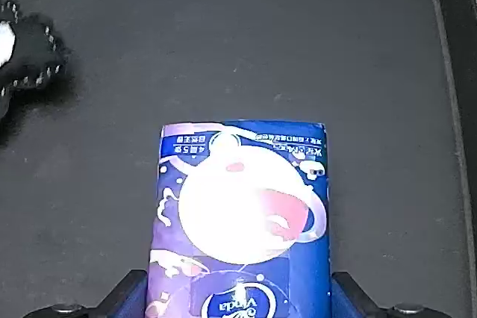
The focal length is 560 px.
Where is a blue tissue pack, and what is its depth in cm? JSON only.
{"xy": [239, 248], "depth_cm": 13.7}
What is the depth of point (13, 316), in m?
0.17
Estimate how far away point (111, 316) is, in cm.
10.5
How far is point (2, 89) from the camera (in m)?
0.21
